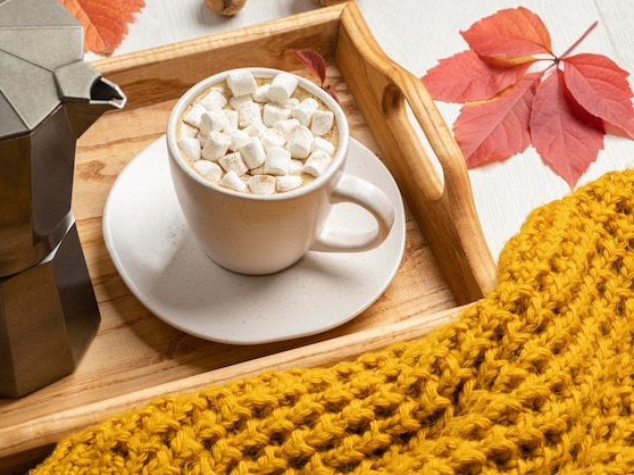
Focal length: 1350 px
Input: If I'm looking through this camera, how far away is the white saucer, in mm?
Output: Close to 685 millimeters.
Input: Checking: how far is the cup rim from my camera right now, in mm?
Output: Its depth is about 675 millimeters.
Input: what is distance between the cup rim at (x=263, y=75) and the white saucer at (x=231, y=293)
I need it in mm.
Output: approx 111 millimeters
